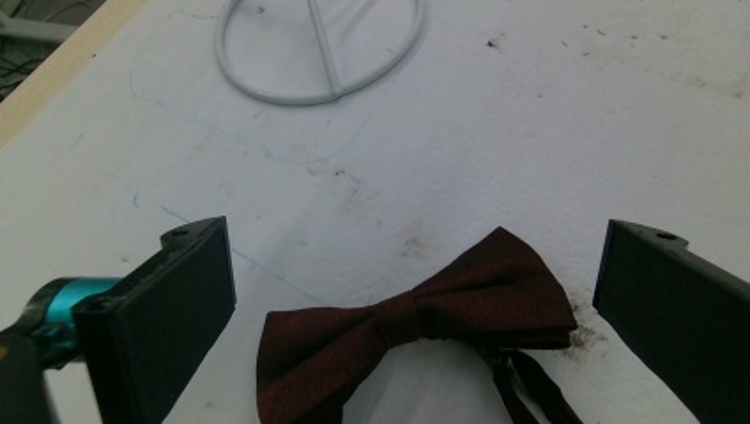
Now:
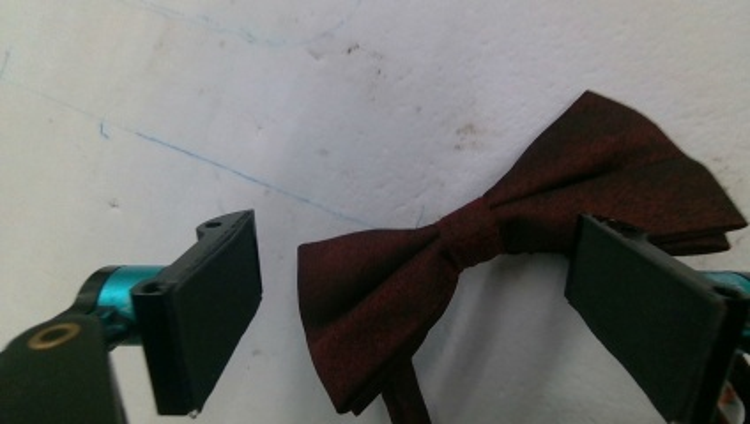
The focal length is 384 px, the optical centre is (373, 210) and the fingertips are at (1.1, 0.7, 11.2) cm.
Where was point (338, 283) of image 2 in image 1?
[292, 346]
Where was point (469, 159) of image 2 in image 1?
[411, 265]
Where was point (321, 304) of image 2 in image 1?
[274, 361]
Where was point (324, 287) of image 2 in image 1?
[280, 347]
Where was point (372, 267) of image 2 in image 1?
[319, 334]
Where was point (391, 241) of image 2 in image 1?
[339, 315]
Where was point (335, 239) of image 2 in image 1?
[297, 311]
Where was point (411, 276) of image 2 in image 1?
[348, 342]
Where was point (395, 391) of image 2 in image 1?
out of view
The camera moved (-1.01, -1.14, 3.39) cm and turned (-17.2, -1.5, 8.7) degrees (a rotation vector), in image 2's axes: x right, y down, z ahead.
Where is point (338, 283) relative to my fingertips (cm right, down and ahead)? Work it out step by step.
In image 1: (292, 346)
Lens distortion: small
Without the rotation = (292, 346) rotated by (17.2, 1.5, -8.7) degrees = (319, 235)
Disparity in y = 235 - 283 = -48 px
Pixels from centre = 235 - 210 = 25 px
Depth = (focal length * move down - pixels from centre * move ahead) / disparity = (384 * (-1.14) - 25 * 3.39) / (-48) = (-437.76 - 84.75) / (-48) = -522.51 / (-48) = 10.9 cm
Right of the camera = (x - centre x) * depth / focal length = (338 - 373) * 10.9 / 384 = -1.0 cm
Down from the camera = (y - centre y) * depth / focal length = (283 - 210) * 10.9 / 384 = 2.1 cm
Offset = (right, down, depth) - fingertips = (-1.0, 2.1, 10.9) - (1.1, 0.7, 11.2) = (-2.1, 1.4, -0.3) cm
Between the fingers? maybe
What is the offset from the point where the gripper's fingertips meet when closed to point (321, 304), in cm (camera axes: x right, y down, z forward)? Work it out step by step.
In image 1: (274, 361)
Lens distortion: small
Without the rotation = (274, 361) rotated by (17.2, 1.5, -8.7) degrees = (305, 250)
Disparity in y = 250 - 304 = -54 px
Pixels from centre = 250 - 210 = 40 px
Depth = (focal length * move down - pixels from centre * move ahead) / disparity = (384 * (-1.14) - 40 * 3.39) / (-54) = (-437.76 - 135.6) / (-54) = -573.36 / (-54) = 10.6 cm
Right of the camera = (x - centre x) * depth / focal length = (321 - 373) * 10.6 / 384 = -1.4 cm
Down from the camera = (y - centre y) * depth / focal length = (304 - 210) * 10.6 / 384 = 2.6 cm
Offset = (right, down, depth) - fingertips = (-1.4, 2.6, 10.6) - (1.1, 0.7, 11.2) = (-2.5, 1.9, -0.6) cm
Between the fingers? maybe
